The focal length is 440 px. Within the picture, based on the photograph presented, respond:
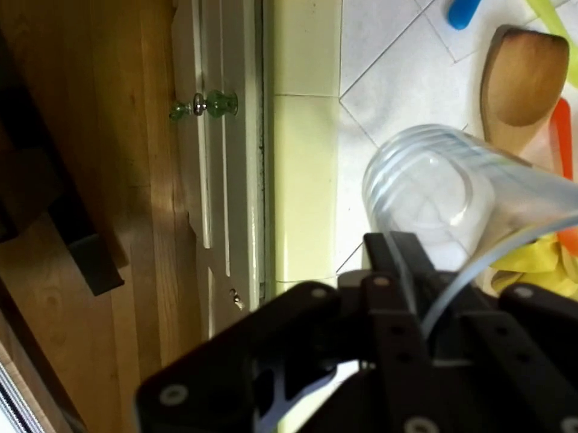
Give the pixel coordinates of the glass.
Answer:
[479, 180]

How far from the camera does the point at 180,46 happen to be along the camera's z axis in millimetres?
950

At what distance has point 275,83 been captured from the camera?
0.347 meters

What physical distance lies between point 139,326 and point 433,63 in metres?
1.126

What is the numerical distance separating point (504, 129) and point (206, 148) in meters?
0.455

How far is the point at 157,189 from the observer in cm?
120.9

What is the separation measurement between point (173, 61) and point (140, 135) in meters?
0.211

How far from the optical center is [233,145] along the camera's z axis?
50.5cm

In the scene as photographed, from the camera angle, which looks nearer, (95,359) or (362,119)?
(362,119)

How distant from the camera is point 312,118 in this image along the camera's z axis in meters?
0.358

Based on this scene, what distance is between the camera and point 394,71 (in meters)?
0.375

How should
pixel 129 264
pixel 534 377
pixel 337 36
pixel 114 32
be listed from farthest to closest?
pixel 129 264
pixel 114 32
pixel 337 36
pixel 534 377

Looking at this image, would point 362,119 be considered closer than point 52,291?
Yes

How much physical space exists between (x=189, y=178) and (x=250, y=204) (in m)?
0.550

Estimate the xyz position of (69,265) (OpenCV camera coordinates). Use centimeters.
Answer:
(-56.5, 12.7, 116.6)

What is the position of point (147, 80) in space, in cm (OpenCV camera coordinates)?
(-36.1, -34.7, 114.6)

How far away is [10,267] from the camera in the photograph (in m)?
1.119

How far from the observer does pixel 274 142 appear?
1.170 ft
